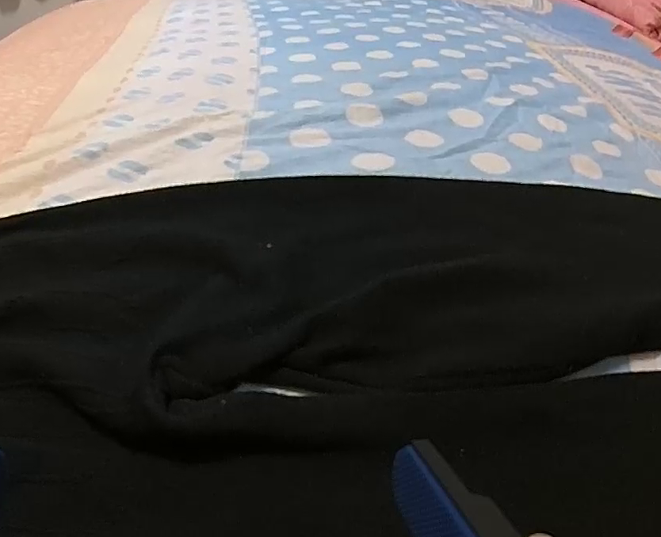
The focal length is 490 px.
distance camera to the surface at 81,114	17 in
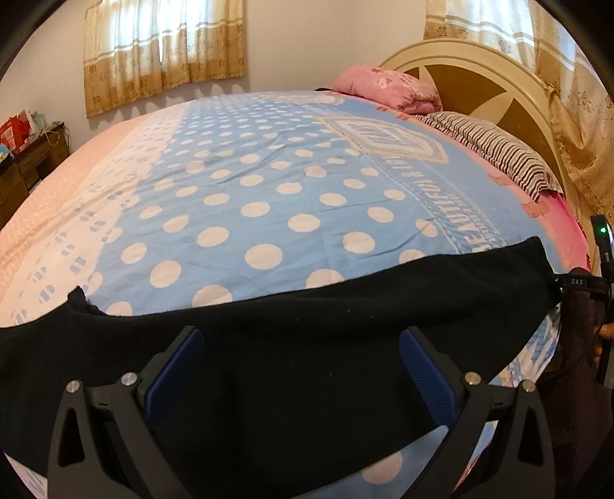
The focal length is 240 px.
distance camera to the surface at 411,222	10 in
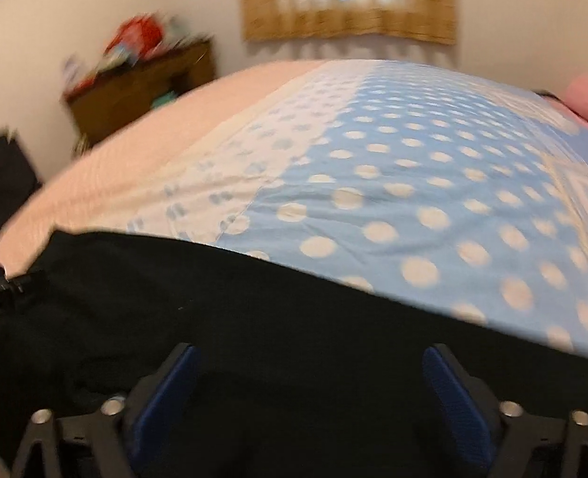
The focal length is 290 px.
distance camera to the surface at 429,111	20 in
